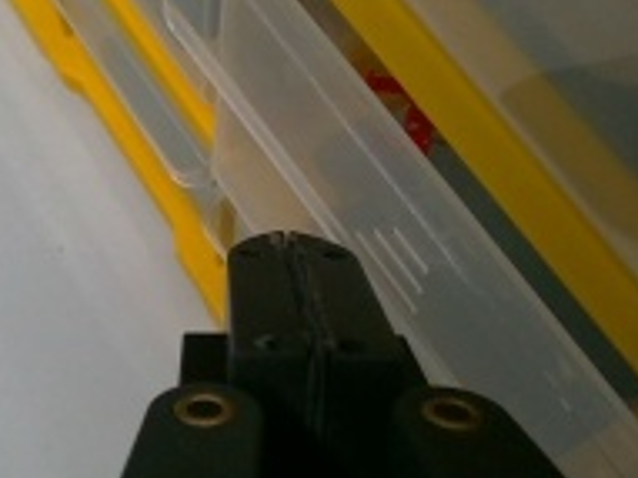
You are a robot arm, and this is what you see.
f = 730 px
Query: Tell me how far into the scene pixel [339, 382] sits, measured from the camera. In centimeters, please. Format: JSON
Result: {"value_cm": 8}
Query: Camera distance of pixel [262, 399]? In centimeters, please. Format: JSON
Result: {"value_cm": 8}
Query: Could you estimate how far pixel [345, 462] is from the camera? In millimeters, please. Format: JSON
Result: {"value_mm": 81}
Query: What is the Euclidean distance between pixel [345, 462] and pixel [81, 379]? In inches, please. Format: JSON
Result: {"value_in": 9}
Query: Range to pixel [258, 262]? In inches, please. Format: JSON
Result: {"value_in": 5}
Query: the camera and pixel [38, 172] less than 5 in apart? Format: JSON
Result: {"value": false}
